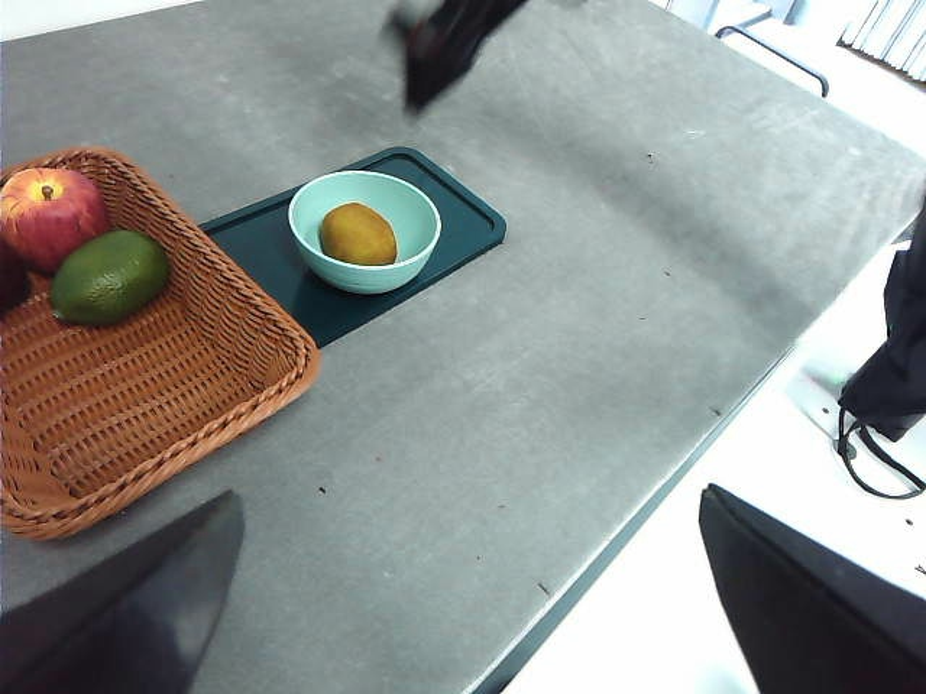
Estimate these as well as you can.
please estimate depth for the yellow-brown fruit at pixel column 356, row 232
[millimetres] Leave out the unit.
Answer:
529
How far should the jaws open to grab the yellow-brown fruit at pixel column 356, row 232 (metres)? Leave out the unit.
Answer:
0.060
